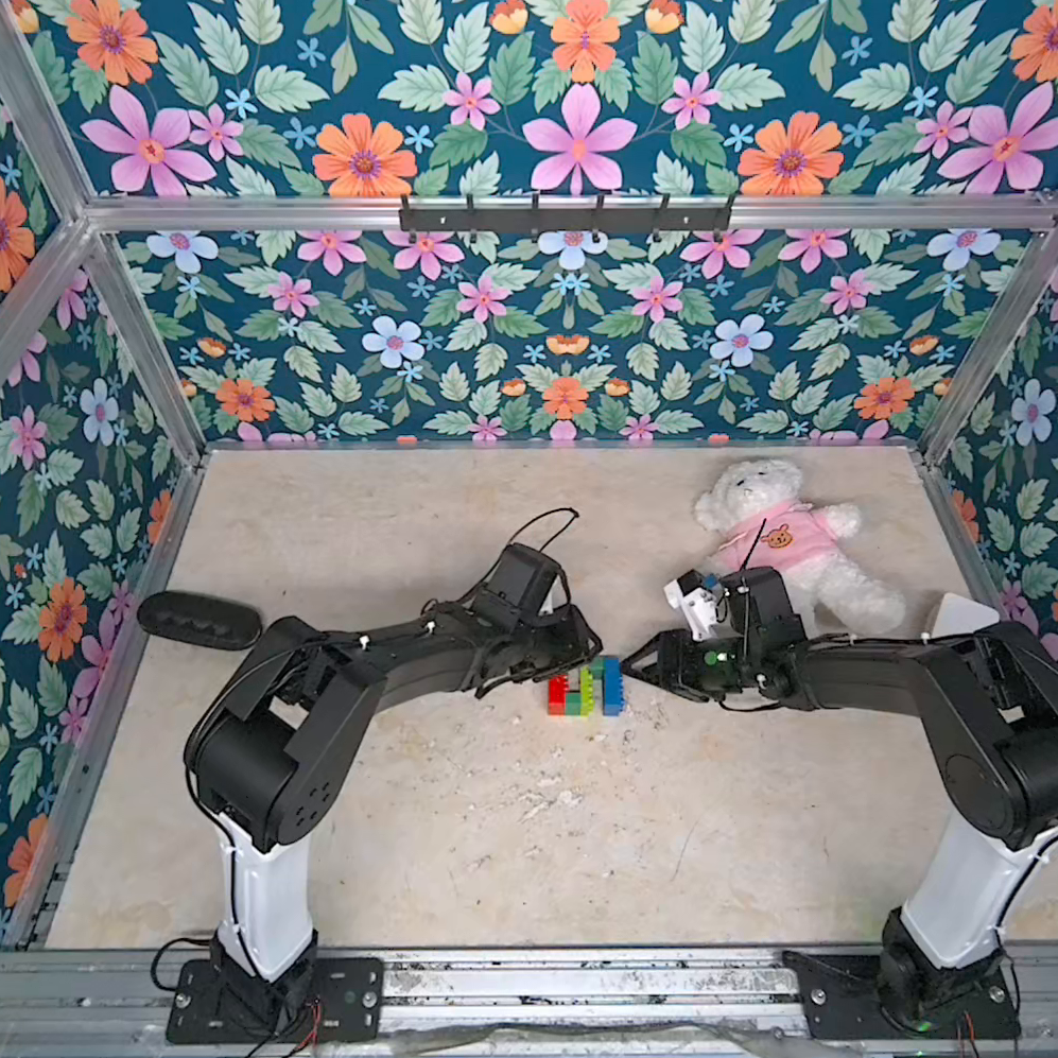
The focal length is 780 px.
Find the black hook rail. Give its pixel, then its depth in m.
(413, 219), 0.929 m
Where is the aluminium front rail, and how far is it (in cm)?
(16, 1030), 73.9 cm
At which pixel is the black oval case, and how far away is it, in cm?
(209, 621), 98.5 cm
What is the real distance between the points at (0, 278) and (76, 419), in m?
0.20
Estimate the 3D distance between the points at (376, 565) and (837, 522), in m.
0.62
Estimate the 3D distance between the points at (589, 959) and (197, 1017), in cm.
38.1
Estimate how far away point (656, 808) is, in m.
0.87
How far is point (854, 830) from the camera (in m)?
0.86
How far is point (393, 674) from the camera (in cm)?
57.5
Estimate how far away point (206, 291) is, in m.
1.05
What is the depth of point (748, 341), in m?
1.12
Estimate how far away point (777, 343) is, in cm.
111.6
